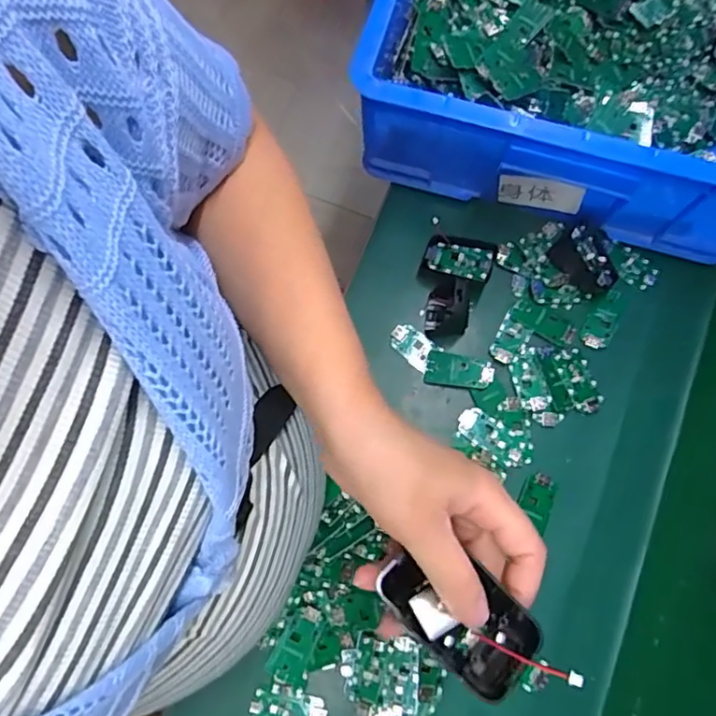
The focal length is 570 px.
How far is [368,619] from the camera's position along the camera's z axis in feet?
1.602

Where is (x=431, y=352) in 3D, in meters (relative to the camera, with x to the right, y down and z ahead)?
(0.073, -0.005, 0.564)

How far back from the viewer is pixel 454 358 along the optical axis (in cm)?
56.0

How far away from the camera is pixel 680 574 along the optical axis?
2.085ft

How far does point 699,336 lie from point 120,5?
0.573 m

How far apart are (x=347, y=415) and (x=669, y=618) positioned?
1.862 ft

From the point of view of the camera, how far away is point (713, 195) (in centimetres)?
48.4

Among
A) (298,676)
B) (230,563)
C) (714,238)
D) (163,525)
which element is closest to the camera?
(163,525)

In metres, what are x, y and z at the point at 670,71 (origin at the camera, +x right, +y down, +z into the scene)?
(0.333, -0.305, 0.607)

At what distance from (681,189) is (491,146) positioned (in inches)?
6.48

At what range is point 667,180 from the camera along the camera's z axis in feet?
1.542

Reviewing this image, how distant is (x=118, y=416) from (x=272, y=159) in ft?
0.612

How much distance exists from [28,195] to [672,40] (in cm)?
68.9

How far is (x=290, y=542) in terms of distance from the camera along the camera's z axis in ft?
1.206

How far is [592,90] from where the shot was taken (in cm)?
58.1

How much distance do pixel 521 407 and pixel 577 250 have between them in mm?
163

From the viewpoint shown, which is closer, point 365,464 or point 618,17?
point 365,464

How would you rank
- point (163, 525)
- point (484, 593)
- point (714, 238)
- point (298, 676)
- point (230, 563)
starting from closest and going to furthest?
1. point (163, 525)
2. point (484, 593)
3. point (230, 563)
4. point (298, 676)
5. point (714, 238)

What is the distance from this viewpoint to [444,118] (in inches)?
18.63

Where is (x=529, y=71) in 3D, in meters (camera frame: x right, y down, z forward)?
(0.158, -0.263, 0.524)

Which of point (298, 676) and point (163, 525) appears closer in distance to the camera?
point (163, 525)

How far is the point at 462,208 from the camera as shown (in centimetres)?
60.2

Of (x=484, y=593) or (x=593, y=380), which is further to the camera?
(x=593, y=380)
